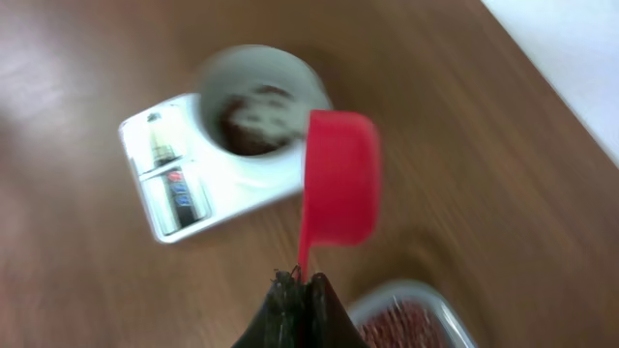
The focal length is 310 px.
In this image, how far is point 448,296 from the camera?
1.082ft

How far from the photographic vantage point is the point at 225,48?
41.4cm

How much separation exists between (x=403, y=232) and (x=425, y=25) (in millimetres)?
296

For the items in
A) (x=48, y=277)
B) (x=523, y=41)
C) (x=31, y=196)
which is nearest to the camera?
(x=48, y=277)

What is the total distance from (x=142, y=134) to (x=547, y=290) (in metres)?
0.478

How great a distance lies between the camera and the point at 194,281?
1.062ft

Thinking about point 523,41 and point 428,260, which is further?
point 523,41

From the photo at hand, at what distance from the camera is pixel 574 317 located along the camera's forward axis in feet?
1.079

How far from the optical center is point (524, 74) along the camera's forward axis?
0.422 m

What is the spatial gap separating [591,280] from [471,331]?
0.151m

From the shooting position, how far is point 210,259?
1.087ft

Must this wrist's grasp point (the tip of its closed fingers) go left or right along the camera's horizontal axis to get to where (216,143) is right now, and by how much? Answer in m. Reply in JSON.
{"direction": "left", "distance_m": 0.084}

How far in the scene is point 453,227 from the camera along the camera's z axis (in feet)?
1.158

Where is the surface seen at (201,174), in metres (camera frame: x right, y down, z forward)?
(-0.113, 0.001, 0.336)

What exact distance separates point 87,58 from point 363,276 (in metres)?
0.435

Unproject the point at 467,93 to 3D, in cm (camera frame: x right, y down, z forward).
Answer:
(21.1, -10.5, 40.9)

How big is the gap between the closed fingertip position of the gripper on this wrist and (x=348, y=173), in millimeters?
38

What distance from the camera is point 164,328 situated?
309 mm

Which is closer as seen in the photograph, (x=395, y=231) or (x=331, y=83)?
(x=395, y=231)

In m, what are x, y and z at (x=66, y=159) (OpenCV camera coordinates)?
(-0.278, -0.016, 0.359)

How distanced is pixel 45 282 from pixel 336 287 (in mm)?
298

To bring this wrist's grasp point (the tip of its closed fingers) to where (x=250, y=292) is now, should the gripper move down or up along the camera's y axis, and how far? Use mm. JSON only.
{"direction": "down", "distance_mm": 88}

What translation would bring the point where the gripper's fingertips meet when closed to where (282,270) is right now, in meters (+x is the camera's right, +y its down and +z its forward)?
(-0.025, 0.067, 0.236)

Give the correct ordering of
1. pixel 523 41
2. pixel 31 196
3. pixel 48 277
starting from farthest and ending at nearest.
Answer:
pixel 523 41 → pixel 31 196 → pixel 48 277

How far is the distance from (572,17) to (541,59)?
2.34 inches

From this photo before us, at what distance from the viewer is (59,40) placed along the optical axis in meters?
0.408
